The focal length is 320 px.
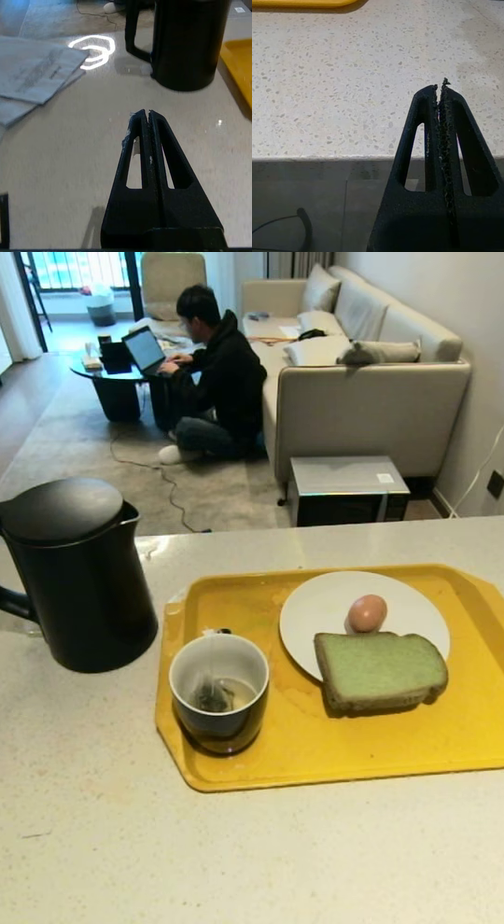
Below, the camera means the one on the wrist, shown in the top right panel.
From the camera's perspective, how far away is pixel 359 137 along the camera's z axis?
0.246 metres

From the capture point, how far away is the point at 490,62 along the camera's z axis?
287 millimetres

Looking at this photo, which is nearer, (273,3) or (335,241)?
(273,3)

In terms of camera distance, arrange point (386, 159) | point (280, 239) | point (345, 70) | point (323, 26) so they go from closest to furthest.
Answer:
1. point (386, 159)
2. point (345, 70)
3. point (323, 26)
4. point (280, 239)

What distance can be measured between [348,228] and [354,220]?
0.033 m

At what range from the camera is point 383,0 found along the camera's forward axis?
338 millimetres

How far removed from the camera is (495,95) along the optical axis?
0.266 metres

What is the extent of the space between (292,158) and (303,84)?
69 mm

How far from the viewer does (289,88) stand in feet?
0.895

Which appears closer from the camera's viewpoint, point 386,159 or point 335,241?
point 386,159

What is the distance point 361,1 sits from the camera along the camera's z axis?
0.336 m

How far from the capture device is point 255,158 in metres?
0.240

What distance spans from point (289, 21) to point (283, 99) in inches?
3.88

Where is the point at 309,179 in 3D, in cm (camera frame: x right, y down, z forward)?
(-5.2, 4.1, 25.6)

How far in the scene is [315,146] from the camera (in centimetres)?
24.3

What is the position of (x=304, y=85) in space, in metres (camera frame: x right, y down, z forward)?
(-0.061, -0.034, 0.275)

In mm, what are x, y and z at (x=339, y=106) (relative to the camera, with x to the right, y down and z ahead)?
(-31, -16, 262)

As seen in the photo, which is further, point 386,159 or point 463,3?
point 463,3

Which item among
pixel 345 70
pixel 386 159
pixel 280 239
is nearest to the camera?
pixel 386 159

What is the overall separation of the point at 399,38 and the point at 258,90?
0.446 ft

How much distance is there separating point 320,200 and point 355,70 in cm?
86.6

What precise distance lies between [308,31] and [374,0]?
8.0 centimetres

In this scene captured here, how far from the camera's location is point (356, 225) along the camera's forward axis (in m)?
1.039
